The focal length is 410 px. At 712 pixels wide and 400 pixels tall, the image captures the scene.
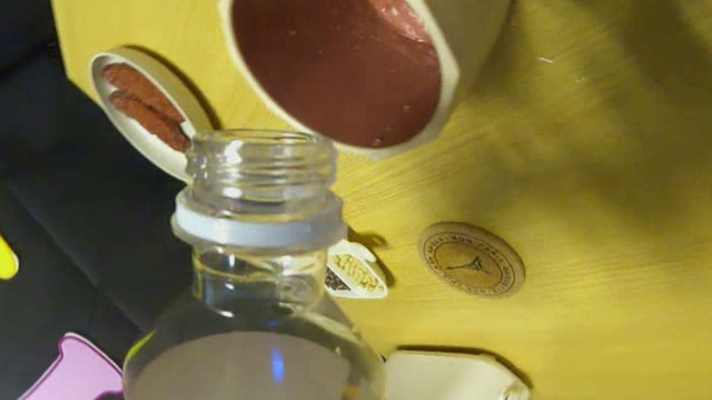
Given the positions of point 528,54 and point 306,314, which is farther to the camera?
point 528,54

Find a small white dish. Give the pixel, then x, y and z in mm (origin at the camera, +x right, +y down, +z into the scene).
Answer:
(148,107), at (-225, -124, 402)

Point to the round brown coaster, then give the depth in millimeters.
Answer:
(472, 259), 321 millimeters

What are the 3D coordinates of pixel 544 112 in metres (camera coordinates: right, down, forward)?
(0.100, -0.052, 0.192)

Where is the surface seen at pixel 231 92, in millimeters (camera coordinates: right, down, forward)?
(-105, -111, 337)

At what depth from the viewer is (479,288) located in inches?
13.64

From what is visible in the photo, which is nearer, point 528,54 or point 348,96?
point 348,96

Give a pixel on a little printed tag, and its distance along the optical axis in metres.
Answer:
[356, 271], 0.409 metres

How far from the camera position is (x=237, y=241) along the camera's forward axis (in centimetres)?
7.2

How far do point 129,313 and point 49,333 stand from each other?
15.6 centimetres

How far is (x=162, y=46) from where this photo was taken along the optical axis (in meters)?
0.329

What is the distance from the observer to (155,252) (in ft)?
2.039

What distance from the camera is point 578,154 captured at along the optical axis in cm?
19.6

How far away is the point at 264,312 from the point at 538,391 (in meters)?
0.524

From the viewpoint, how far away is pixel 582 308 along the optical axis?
0.286m

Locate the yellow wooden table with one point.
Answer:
(644, 262)

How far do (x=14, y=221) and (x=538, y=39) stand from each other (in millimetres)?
793

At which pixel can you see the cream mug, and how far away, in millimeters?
(364, 31), 164 millimeters

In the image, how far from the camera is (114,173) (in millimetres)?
642

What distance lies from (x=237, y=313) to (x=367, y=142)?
77 millimetres

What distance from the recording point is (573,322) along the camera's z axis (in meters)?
0.305

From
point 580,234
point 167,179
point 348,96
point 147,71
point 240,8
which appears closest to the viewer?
point 240,8
